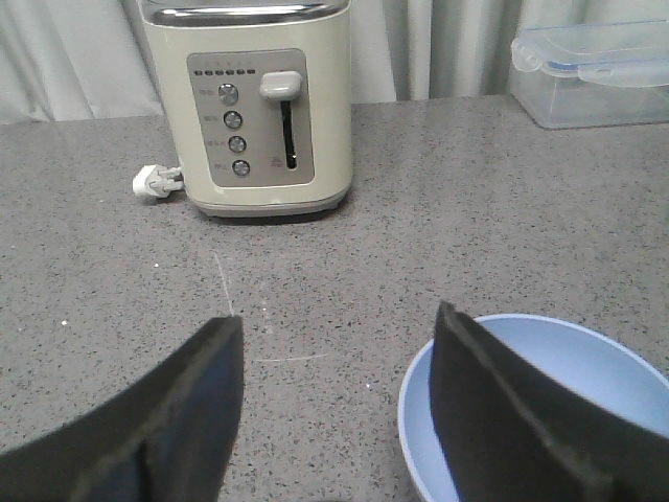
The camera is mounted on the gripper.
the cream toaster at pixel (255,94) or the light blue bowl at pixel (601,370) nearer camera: the light blue bowl
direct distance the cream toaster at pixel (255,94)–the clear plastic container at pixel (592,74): 361 millimeters
